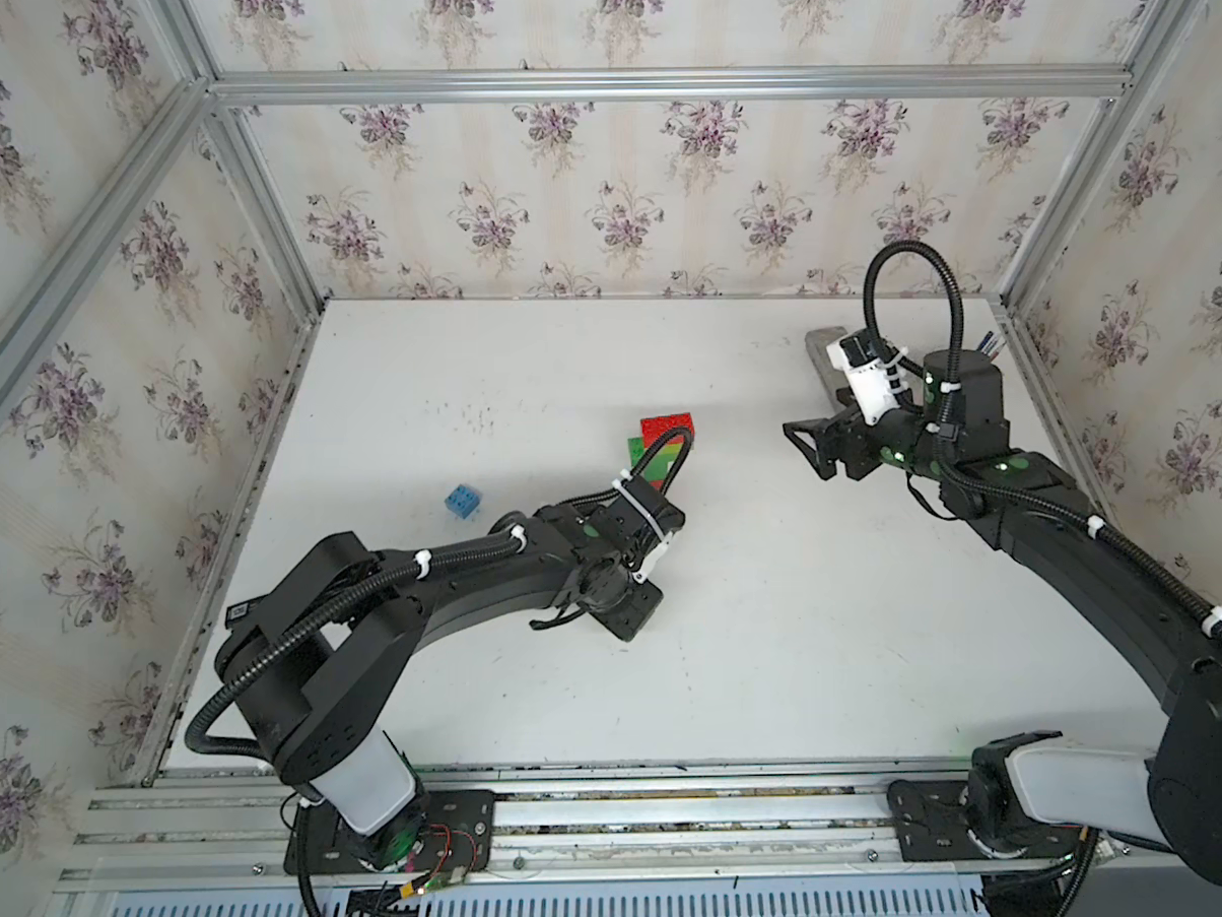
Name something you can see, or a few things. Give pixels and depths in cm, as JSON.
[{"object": "small blue lego brick", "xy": [463, 499], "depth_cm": 97.0}]
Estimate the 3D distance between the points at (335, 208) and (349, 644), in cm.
84.4
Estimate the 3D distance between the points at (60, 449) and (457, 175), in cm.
58.7
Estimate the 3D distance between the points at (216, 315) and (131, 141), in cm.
26.1
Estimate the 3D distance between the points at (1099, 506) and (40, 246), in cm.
130.5
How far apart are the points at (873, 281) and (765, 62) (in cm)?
46.1
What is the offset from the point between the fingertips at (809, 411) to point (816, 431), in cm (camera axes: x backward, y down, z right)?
10.1, 1.4, -1.5
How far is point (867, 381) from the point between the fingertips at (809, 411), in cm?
11.3
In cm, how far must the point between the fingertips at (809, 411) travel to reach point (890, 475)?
12.3
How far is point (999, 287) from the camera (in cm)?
127.2
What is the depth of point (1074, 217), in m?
1.112
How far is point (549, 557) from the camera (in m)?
0.596
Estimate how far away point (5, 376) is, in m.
0.629
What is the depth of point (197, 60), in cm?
90.3
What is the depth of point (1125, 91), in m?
0.968
